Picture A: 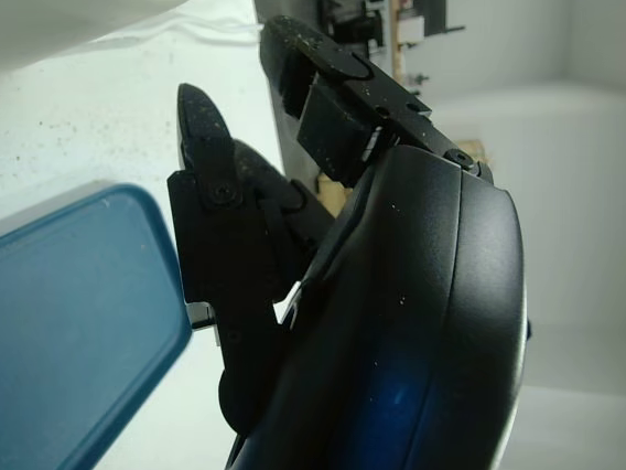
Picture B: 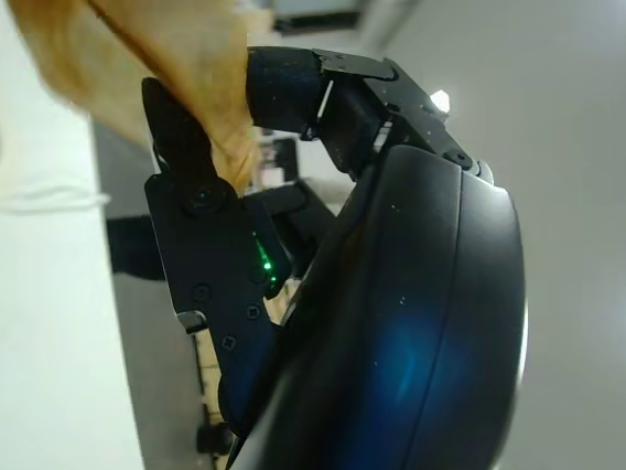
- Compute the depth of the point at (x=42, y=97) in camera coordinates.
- Approximately 36.0 cm.
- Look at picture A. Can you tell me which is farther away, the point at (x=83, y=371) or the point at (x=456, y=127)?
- The more distant is the point at (x=456, y=127).
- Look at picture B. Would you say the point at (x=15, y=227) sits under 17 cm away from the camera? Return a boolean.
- False
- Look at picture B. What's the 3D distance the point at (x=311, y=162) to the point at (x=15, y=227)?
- Around 369.2 cm.
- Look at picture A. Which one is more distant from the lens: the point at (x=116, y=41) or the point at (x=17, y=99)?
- The point at (x=116, y=41) is more distant.
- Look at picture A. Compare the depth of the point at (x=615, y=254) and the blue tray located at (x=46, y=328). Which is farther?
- Looks like the point at (x=615, y=254).
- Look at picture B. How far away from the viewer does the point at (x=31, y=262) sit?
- 33.6 cm or so.
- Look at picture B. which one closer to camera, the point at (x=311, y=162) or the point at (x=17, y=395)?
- That would be the point at (x=17, y=395).
